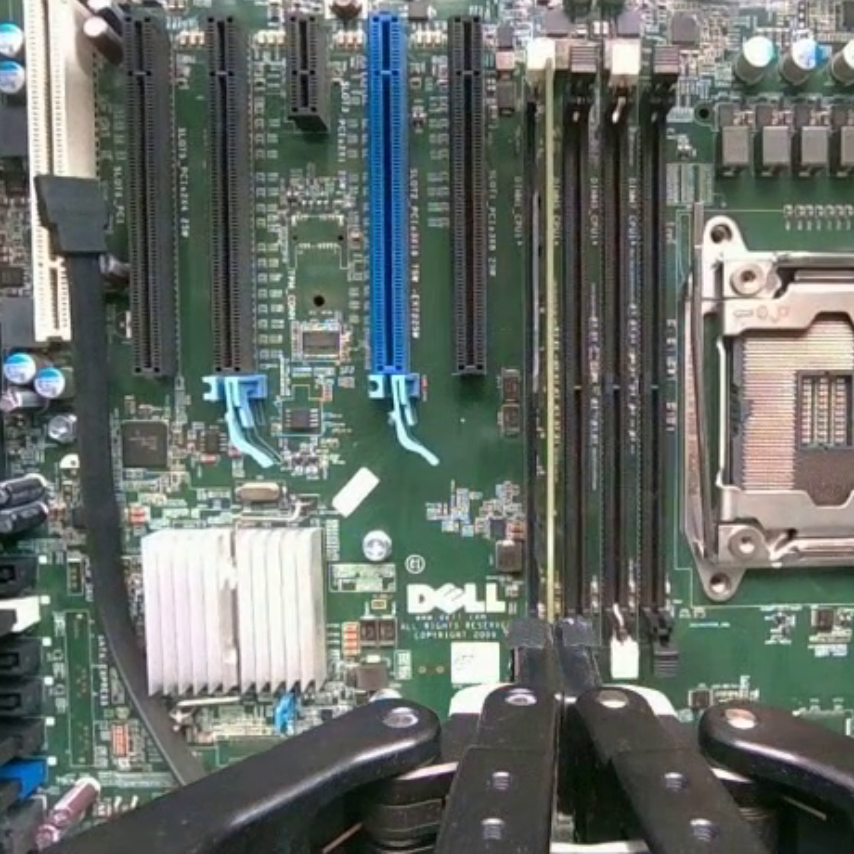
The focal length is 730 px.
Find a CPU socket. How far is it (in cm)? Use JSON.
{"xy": [821, 357], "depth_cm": 19.6}
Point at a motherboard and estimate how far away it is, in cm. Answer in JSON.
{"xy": [544, 292], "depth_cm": 19.4}
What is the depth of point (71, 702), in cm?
19.8
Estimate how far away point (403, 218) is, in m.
0.190
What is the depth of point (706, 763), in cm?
9.0
